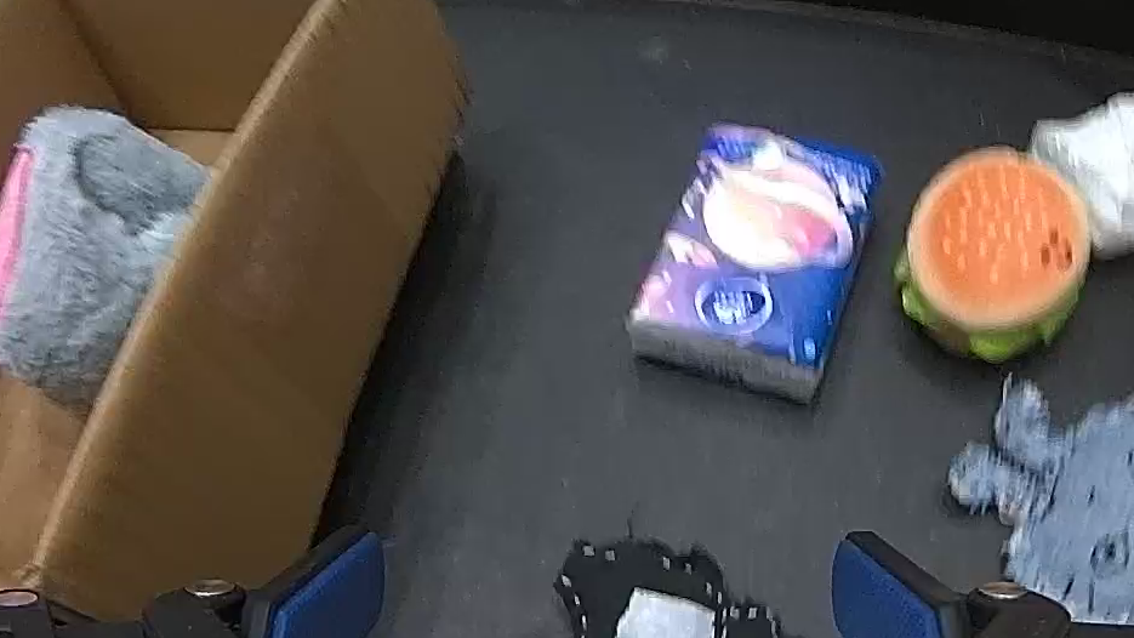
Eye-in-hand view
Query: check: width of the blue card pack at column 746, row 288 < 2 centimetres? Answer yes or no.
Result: no
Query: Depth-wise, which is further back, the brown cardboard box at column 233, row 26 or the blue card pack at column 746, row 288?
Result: Probably the brown cardboard box.
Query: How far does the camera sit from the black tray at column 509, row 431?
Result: Close to 24.7 centimetres.
